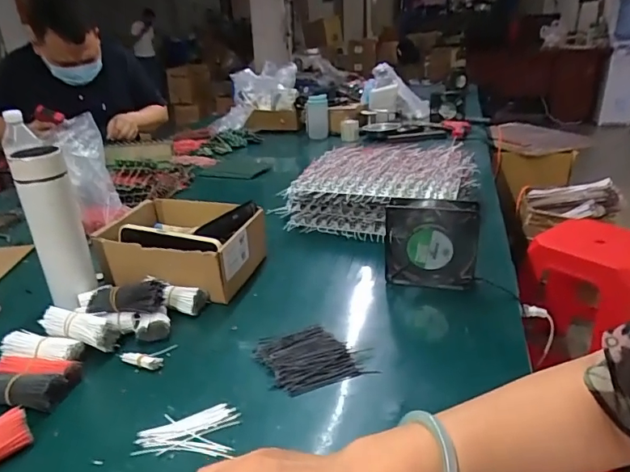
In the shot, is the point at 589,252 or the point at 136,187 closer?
the point at 136,187

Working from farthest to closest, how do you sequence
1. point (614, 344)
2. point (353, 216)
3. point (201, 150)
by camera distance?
point (201, 150) → point (353, 216) → point (614, 344)

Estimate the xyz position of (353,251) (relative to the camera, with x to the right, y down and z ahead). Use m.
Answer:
(0.065, 0.027, 0.790)

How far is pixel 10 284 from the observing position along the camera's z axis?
66.8 cm

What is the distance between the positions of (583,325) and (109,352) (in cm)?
164.9

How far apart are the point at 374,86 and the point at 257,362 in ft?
5.028

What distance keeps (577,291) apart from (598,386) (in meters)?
1.490

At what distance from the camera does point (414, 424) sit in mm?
355

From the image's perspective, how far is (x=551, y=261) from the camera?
1.286 m

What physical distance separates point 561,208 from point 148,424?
5.323 feet

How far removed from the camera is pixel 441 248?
0.634m

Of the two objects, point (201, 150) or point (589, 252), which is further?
point (201, 150)

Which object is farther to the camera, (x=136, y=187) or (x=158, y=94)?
(x=158, y=94)

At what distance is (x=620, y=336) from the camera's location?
312 millimetres

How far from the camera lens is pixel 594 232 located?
4.654ft

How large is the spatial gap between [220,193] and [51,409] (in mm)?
755

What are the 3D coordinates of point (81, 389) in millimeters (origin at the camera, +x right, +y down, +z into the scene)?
(-257, 168, 496)

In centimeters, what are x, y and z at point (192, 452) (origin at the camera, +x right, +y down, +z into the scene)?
(-11.3, 19.8, 41.8)

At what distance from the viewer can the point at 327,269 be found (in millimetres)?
735

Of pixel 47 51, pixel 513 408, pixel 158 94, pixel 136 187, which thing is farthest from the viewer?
pixel 158 94

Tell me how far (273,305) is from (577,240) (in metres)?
1.081

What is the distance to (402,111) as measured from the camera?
1855 mm

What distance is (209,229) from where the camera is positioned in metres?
0.730
